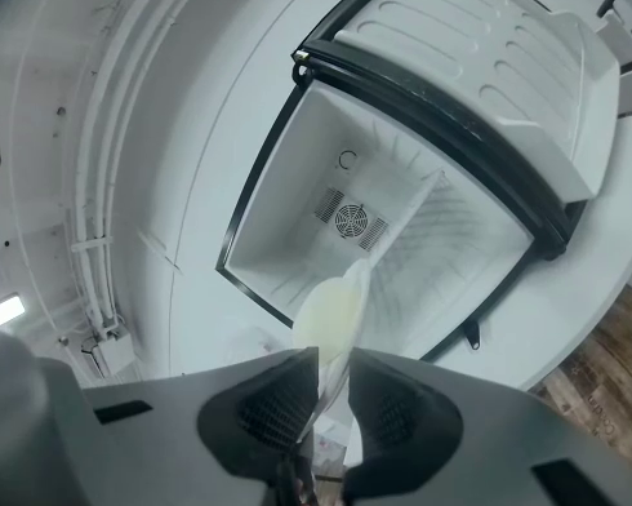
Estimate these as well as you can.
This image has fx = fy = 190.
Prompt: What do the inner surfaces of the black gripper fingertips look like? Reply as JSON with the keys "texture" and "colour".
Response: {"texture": "grid-like", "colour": "black"}

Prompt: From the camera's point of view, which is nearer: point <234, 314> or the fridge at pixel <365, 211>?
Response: the fridge at pixel <365, 211>

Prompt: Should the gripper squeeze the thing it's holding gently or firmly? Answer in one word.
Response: Gently

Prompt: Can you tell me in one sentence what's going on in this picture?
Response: A gripper with black fingertips holds a pale, spoon-shaped object in front of an open, empty white compartment with a round vent at the back, in a room with white walls and exposed pipes.

